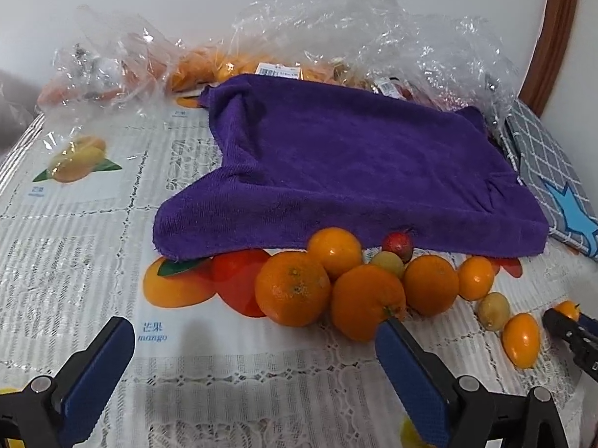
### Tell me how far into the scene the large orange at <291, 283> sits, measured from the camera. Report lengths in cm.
Around 14.9 centimeters.

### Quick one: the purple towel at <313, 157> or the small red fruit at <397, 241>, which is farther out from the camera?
The purple towel.

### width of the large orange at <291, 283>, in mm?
Around 40 millimeters.

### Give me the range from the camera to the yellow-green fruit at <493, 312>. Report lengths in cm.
Around 15.6 centimeters.

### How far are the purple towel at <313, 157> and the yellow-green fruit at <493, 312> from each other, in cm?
Around 20.1 centimeters.

